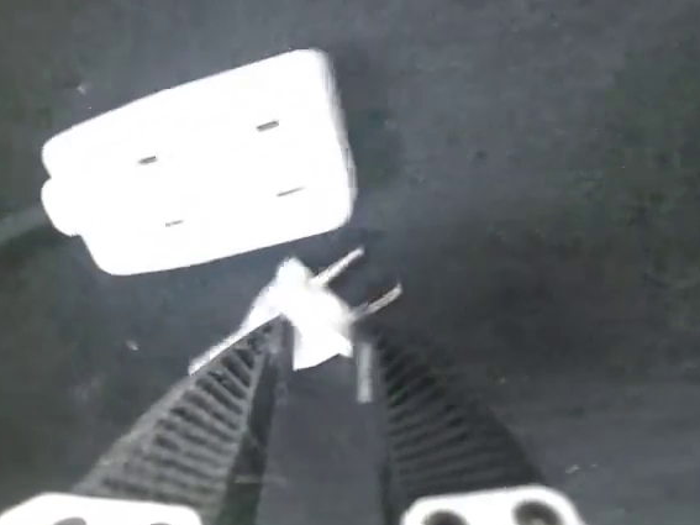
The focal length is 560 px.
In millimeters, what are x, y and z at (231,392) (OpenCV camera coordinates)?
(-21, 23, 101)

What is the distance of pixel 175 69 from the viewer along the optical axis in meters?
0.10

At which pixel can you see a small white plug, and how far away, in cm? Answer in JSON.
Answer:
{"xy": [305, 302], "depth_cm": 11.9}

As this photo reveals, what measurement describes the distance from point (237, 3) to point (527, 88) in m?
0.05

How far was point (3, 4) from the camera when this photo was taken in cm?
9.3

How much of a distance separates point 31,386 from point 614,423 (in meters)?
0.14

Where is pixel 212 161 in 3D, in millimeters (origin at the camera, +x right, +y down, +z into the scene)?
(-24, -17, 96)

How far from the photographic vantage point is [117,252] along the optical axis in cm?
10.5

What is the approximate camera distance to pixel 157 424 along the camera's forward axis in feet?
0.31

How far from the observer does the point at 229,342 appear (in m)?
0.13

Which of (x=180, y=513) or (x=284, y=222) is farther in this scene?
(x=284, y=222)

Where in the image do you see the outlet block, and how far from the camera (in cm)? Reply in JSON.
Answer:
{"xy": [201, 161], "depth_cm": 9.6}

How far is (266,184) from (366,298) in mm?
35

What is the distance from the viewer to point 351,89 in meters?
0.10

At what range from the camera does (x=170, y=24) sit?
9.4cm

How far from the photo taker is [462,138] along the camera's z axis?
0.10m

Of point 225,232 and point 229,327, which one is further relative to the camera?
point 229,327

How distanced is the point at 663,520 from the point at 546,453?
4.1cm
